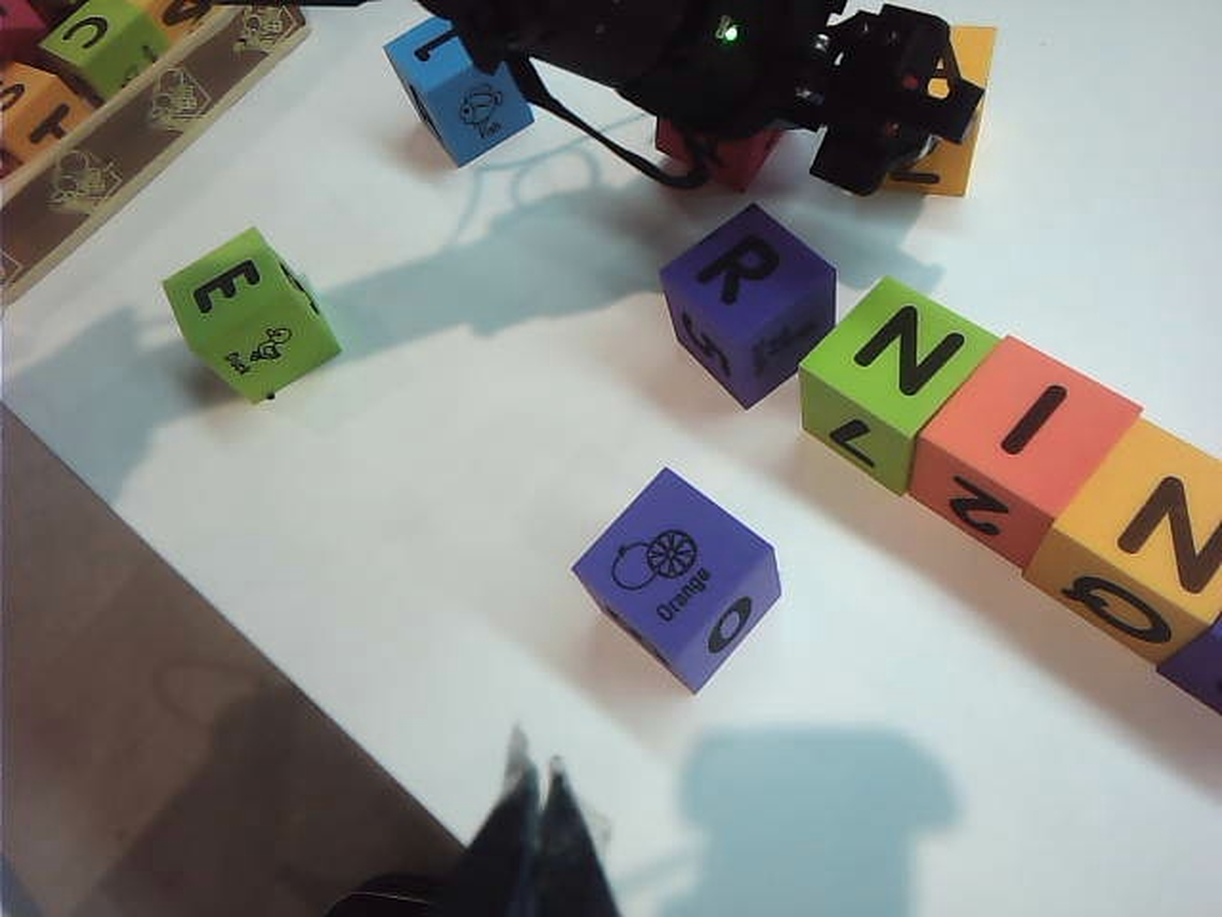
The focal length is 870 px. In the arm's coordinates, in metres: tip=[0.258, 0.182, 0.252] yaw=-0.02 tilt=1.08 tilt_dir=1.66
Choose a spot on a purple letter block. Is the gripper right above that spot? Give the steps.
Purple letter block: at (1194, 667)
Spot straight below the gripper: (737, 910)
Error right in the image ≈ 0.153 m
Error up in the image ≈ 0.070 m
Image right, in the arm's axes = (cos(yaw), sin(yaw)) = (cos(-0.02), sin(-0.02)) = (1.000, -0.020)
Image up, in the arm's axes = (-sin(yaw), cos(yaw)) = (0.020, 1.000)
Move = error right × image right + error up × image up = 0.153 × (1.000, -0.020) + 0.070 × (0.020, 1.000) = (0.154, 0.067) m
New position = tip + move = (0.258, 0.182) + (0.154, 0.067) = (0.412, 0.249) m
Length of the move = √(0.154² + 0.067²) = 0.168 m
Lined up (within 0.02 m)? 0.168 ≥ 0.02, so no
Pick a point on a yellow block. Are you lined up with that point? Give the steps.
Yellow block: at (944, 172)
Spot straight below the gripper: (737, 910)
Error right in the image ≈ 0.110 m
Error up in the image ≈ 0.296 m
Image right, in the arm's axes = (cos(yaw), sin(yaw)) = (cos(-0.02), sin(-0.02)) = (1.000, -0.020)
Image up, in the arm's axes = (-sin(yaw), cos(yaw)) = (0.020, 1.000)
Move = error right × image right + error up × image up = 0.110 × (1.000, -0.020) + 0.296 × (0.020, 1.000) = (0.116, 0.294) m
New position = tip + move = (0.258, 0.182) + (0.116, 0.294) = (0.374, 0.476) m
Length of the move = √(0.116² + 0.294²) = 0.316 m
Lined up (within 0.02 m)? 0.316 ≥ 0.02, so no
